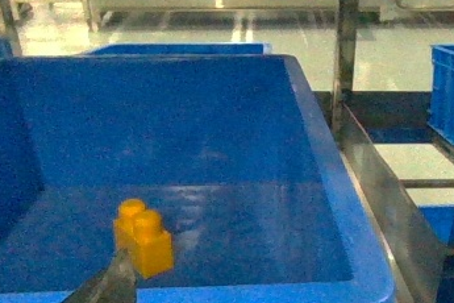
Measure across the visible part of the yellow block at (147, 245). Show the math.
Physical span ~ 7.8 cm
Opposite edges: (122, 203), (163, 272)
Apparent span = sqrt((163 - 122)**2 + (272 - 203)**2) = 80 px
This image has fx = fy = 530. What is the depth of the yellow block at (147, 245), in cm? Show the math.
Depth = focal length * physical span / apparent span = 530 * 7.8 / 80 = 51.7 cm
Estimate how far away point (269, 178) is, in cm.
69.5
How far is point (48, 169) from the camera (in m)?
0.672
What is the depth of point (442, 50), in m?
1.027
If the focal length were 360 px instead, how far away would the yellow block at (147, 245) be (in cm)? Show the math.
Depth = focal length * physical span / apparent span = 360 * 7.8 / 80 = 35.1 cm
